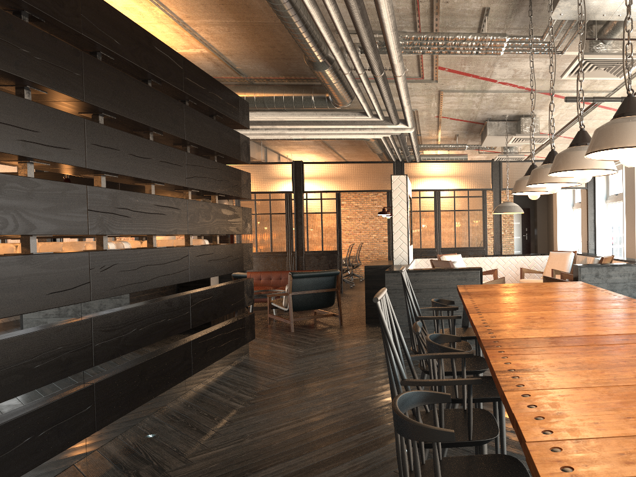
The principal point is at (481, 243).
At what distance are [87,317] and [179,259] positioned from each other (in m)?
1.10

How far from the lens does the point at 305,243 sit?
36.9ft

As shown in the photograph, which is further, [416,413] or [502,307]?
[502,307]

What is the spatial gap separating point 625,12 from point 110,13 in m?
3.46

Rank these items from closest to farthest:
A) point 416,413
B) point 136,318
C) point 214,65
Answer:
point 416,413 < point 136,318 < point 214,65

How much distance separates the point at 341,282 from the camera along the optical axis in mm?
11308

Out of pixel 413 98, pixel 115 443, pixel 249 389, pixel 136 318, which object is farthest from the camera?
pixel 413 98

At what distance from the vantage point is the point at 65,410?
279cm

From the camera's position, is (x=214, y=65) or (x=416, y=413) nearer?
(x=416, y=413)

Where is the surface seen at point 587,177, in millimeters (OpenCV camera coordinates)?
(546, -342, 2665)

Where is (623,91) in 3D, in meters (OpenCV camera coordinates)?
(1.88, -2.03, 6.89)

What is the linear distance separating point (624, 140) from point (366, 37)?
2.59m

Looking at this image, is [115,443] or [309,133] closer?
[115,443]

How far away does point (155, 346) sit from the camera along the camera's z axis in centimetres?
380

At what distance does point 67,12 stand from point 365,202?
39.9 ft

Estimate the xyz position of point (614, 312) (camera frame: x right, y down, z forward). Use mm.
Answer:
(760, 391, 2955)

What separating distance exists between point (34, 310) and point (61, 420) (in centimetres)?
64

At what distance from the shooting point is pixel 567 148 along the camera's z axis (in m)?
2.65

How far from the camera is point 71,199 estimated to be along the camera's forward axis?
2.86 meters

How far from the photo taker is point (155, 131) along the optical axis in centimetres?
388

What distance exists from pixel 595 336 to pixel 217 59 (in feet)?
16.4

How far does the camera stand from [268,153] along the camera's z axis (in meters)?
10.5

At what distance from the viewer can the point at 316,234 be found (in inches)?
443
